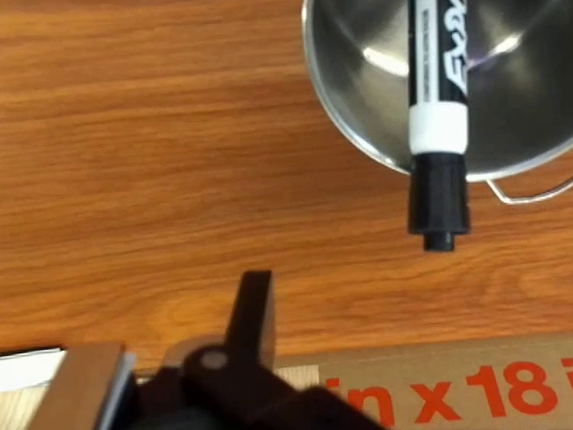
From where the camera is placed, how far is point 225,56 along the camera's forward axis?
0.244 meters

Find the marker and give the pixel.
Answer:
(437,64)

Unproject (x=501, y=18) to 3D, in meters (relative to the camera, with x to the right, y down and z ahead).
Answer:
(0.071, -0.065, 0.209)

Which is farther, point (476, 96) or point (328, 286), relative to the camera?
point (328, 286)

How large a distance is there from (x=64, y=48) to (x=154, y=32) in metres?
0.034

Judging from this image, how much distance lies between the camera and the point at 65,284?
31.5cm

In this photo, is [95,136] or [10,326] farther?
[10,326]

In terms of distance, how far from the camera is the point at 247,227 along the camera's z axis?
0.291 m

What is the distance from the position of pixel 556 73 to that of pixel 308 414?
0.481 feet

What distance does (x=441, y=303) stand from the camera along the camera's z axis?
317mm

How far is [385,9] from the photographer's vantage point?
0.725ft

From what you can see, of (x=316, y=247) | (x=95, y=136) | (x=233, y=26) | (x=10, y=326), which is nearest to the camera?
(x=233, y=26)

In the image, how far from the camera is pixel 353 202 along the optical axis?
0.924 ft

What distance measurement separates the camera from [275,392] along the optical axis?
100mm

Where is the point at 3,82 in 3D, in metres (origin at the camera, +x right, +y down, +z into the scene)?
(-0.106, -0.050, 0.254)

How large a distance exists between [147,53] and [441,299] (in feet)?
0.585

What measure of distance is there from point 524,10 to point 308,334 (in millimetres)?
192

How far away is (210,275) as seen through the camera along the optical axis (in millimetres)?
310
